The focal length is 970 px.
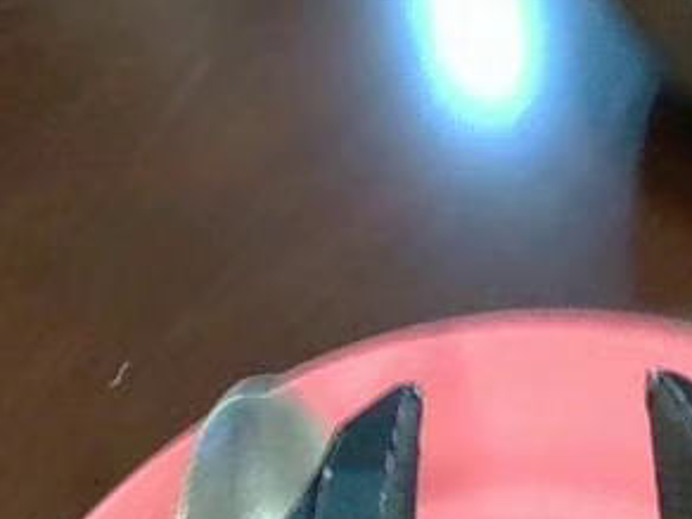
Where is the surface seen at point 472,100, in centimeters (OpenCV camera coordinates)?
(3.7, -4.6, 27.5)

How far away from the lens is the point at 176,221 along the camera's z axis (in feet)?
0.888

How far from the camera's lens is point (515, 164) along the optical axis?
0.832ft

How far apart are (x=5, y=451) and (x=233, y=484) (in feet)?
0.236

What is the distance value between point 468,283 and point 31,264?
12.4 cm

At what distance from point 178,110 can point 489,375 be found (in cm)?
15.9

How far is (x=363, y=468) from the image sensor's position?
3.43 inches

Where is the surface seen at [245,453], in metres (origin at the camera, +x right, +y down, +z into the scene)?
(-0.019, 0.038, 0.191)

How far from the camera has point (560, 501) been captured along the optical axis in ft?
0.573

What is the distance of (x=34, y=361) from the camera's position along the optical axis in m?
0.249

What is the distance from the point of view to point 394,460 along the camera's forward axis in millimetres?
90

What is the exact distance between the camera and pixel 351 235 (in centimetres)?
25.1

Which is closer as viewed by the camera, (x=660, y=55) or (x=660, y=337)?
(x=660, y=337)

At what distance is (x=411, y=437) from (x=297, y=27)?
0.806 feet

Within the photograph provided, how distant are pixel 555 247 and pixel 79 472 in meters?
0.122

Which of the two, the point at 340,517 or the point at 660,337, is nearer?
the point at 340,517

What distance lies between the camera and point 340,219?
25.6 centimetres

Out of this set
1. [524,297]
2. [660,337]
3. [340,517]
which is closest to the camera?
[340,517]

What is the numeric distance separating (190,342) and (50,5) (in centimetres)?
19.5

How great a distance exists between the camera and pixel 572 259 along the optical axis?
0.226 meters

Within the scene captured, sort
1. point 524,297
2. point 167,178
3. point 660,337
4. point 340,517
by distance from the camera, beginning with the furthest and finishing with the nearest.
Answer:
point 167,178 → point 524,297 → point 660,337 → point 340,517

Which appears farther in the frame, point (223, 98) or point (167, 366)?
point (223, 98)

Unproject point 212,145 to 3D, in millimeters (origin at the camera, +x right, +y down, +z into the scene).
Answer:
(-39, -34, 291)
